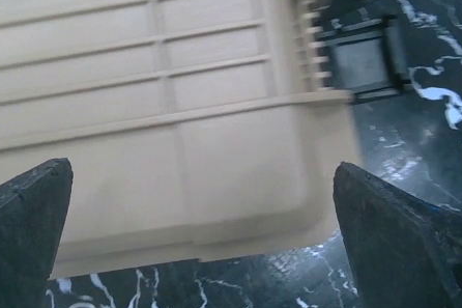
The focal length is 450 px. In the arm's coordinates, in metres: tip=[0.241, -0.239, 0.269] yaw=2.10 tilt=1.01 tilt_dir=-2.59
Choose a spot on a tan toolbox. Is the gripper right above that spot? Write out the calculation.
Tan toolbox: pixel (134, 66)
Spot straight below the gripper: (203, 172)
Error right in the picture ≈ -0.030 m
Error up in the picture ≈ 0.045 m
Picture right, in the arm's axes = (cos(yaw), sin(yaw)) = (cos(2.10), sin(2.10)) = (-0.505, 0.863)
Picture up, in the arm's axes = (-sin(yaw), cos(yaw)) = (-0.863, -0.505)
Move = error right × picture right + error up × picture up = -0.030 × (-0.505, 0.863) + 0.045 × (-0.863, -0.505) = (-0.024, -0.049) m
Goal = tip + move = (0.241, -0.239) + (-0.024, -0.049) = (0.217, -0.288) m
Length of the move = √((-0.024)² + (-0.049)²) = 0.055 m
Lined up (within 0.02 m)? 0.055 ≥ 0.02, so no
